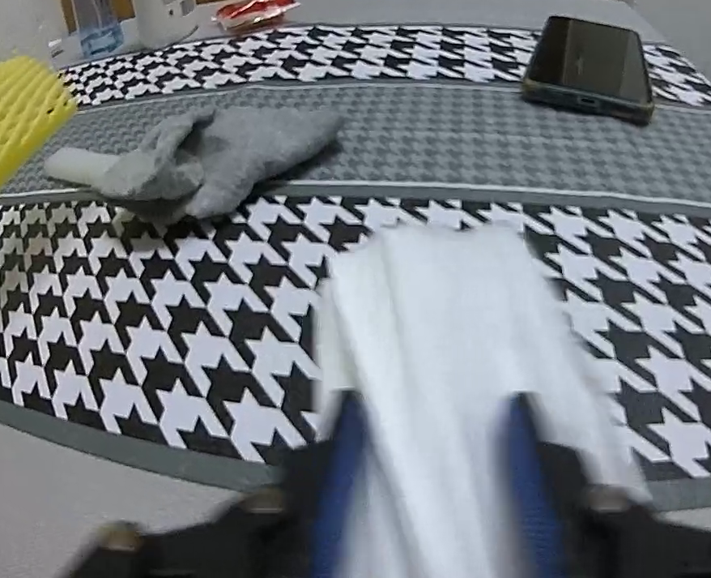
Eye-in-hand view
**Question:** closer one? the blue spray bottle at (90, 2) / the white folded foam sheet at (465, 375)
**Answer:** I'd say the white folded foam sheet.

**Question:** Depth check: which is nearer the camera, point (65, 317) or point (504, 332)?
**Answer:** Point (504, 332) is in front.

**Question:** How far is the grey sock at (226, 160) from me, looking through this camera?
**Answer:** Estimated at 19.6 centimetres.

**Question:** distance camera point (566, 354)
**Answer:** Point (566, 354) sits about 12.7 centimetres away.

**Question:** From the camera, how far is point (19, 118)?
**Answer:** Around 16.3 centimetres.

